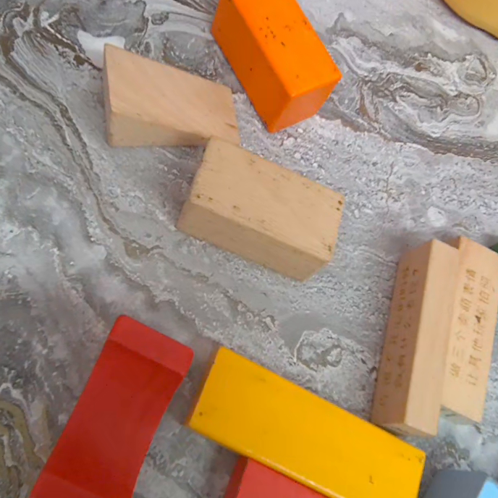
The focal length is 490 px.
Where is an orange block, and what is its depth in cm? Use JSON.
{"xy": [263, 32], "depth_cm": 21.2}
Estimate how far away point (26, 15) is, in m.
0.217
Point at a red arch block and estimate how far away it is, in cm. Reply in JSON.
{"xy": [85, 488], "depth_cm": 14.6}
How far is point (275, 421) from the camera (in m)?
0.178
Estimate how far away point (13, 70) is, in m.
0.208
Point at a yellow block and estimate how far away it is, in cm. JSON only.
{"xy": [254, 412], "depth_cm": 17.7}
